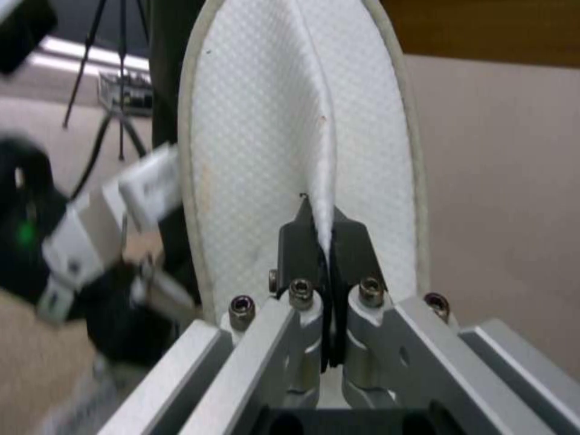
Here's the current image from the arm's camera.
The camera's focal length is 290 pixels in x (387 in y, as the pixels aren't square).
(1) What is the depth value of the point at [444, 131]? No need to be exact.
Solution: About 82 cm.
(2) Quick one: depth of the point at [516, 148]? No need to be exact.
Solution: About 71 cm.
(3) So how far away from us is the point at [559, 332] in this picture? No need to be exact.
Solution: About 66 cm.
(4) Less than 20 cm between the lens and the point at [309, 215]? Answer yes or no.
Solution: Yes.
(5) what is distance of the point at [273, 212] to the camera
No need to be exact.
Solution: About 16 cm.
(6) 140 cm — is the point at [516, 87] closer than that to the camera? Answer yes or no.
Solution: Yes.
